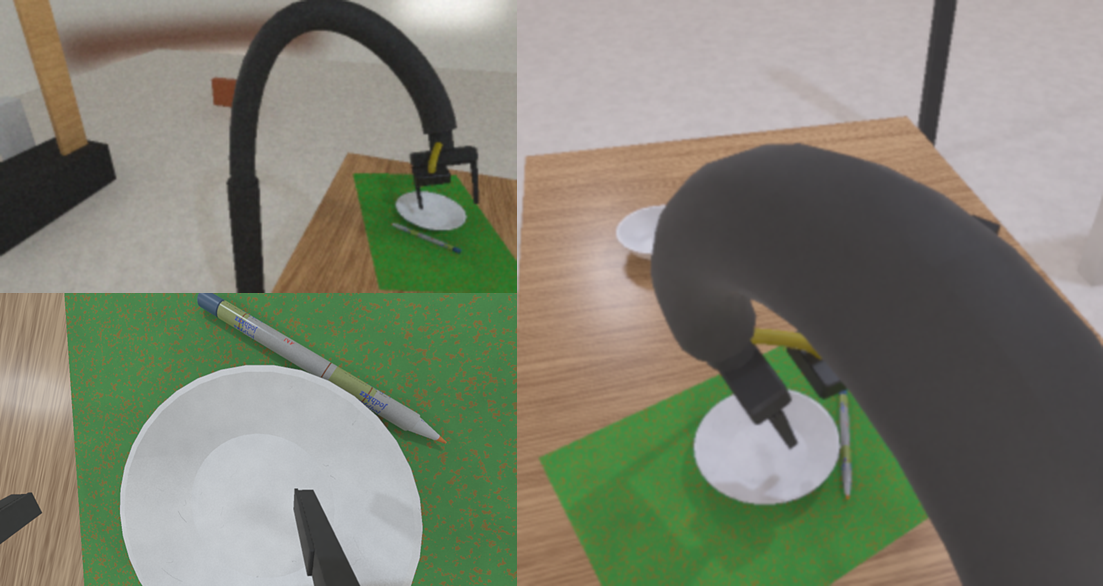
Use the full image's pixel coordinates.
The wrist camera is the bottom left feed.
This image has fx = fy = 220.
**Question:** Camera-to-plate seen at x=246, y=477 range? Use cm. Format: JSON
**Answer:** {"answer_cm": 12.4}

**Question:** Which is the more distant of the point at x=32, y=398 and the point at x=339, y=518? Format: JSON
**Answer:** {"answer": "point at x=32, y=398"}

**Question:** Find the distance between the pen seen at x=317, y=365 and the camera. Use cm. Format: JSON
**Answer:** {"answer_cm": 10.9}

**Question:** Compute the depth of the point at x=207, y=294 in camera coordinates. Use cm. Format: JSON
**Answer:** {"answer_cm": 11.8}

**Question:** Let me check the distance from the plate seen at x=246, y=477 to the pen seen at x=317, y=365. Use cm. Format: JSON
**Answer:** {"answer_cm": 7.1}

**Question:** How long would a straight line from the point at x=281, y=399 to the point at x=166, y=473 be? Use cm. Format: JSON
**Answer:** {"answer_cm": 7.8}

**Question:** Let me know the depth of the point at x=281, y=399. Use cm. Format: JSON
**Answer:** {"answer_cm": 10.7}

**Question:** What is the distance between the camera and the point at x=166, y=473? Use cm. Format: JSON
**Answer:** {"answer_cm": 12.5}

